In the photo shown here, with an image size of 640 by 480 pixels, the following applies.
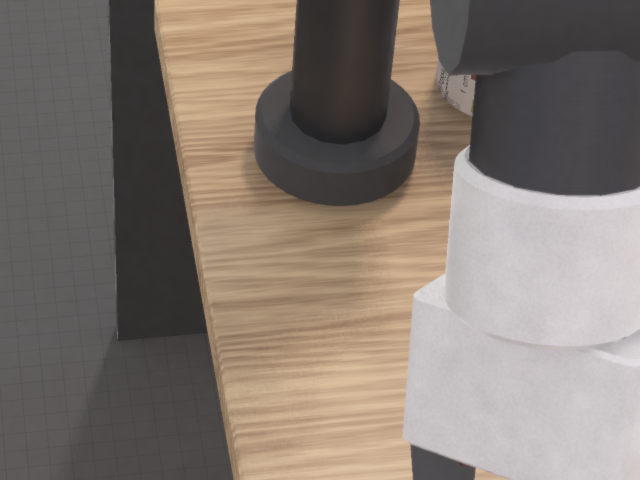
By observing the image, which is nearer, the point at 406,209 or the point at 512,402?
the point at 512,402

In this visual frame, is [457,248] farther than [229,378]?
No

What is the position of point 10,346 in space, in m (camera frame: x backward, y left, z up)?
(-1.879, 0.312, -0.107)

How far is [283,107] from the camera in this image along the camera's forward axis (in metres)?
1.134

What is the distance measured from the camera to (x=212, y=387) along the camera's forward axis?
1857 millimetres

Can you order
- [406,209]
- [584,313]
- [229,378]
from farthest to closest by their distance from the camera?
[406,209] → [229,378] → [584,313]

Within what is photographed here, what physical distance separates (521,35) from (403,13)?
727 mm

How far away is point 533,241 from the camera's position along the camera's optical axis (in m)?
0.570

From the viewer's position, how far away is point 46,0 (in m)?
2.271

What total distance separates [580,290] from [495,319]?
1.13 inches

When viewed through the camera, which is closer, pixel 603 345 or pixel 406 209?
pixel 603 345

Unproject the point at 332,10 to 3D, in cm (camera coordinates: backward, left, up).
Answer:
(-104.4, -0.7, 12.8)

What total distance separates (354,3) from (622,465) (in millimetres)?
494

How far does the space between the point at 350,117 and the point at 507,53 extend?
55.4 centimetres

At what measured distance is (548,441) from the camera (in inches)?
23.88

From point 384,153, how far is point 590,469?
0.527m

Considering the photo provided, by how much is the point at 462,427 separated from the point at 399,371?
0.413m

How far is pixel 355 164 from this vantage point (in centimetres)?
110.3

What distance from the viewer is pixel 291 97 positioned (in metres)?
1.124

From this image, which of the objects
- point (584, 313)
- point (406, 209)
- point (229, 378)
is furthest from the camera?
point (406, 209)

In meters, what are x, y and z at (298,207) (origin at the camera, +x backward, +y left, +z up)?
(-1.124, 0.013, 0.020)

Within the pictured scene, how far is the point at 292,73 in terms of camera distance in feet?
3.654

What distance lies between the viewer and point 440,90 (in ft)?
3.924
